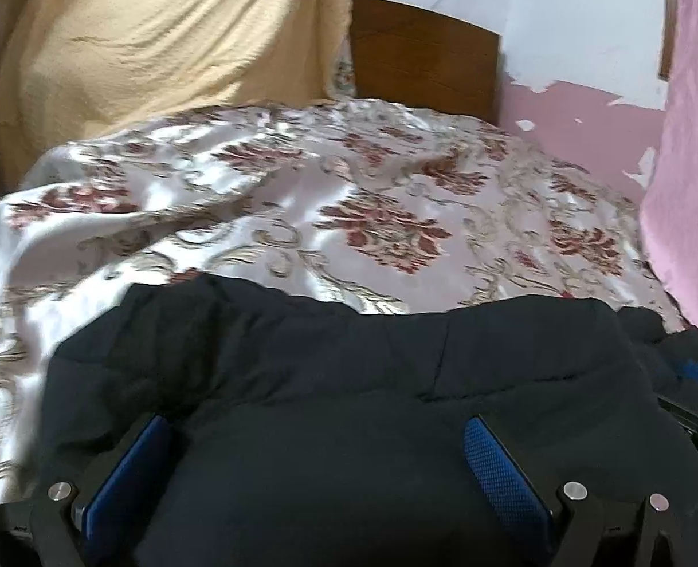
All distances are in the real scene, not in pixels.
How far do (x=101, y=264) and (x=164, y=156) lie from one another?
0.25m

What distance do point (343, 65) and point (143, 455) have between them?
1.43 m

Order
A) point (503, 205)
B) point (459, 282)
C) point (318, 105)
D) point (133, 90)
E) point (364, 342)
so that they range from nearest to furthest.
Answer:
point (364, 342) < point (459, 282) < point (503, 205) < point (133, 90) < point (318, 105)

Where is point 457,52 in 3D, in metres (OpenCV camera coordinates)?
(0.493, -1.020, 1.257)

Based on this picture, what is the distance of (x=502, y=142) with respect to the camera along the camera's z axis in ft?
3.01

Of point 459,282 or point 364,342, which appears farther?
point 459,282

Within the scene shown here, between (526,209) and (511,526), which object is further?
(526,209)

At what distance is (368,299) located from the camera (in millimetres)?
281

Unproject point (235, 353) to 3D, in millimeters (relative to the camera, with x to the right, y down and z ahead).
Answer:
(-49, 30, 147)

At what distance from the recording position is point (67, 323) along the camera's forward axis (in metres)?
0.20

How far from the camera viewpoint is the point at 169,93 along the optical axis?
72.1cm

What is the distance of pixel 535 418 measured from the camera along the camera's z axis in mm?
128

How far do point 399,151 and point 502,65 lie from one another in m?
1.18

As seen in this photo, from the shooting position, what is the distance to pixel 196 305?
155 mm

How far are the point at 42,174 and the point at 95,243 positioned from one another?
9.32 inches

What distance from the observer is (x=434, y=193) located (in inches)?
21.01

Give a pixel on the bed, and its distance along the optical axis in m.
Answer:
(265,215), 0.361 m

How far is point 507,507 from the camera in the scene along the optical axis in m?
0.08

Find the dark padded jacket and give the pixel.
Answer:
(351, 433)
